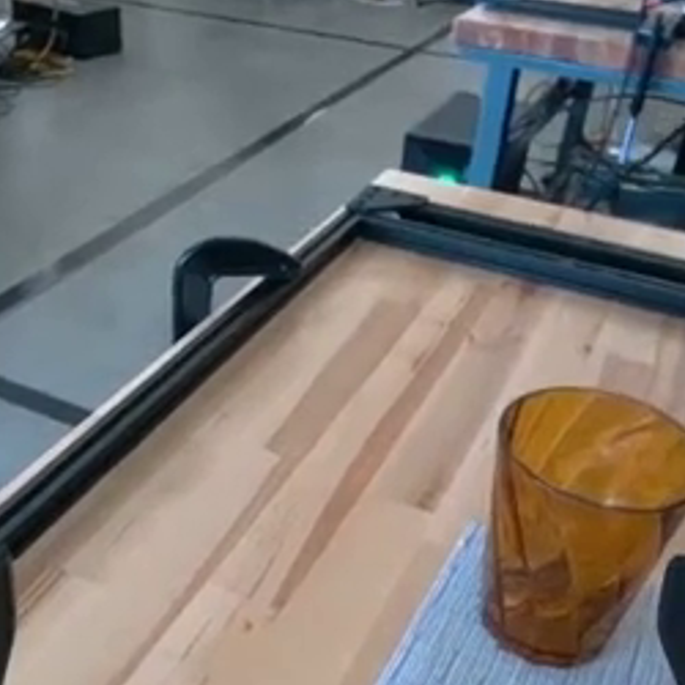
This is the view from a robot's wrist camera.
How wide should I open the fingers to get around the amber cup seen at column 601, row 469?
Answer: 7.7 cm.
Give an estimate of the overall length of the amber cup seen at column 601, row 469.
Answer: 13.1 cm.
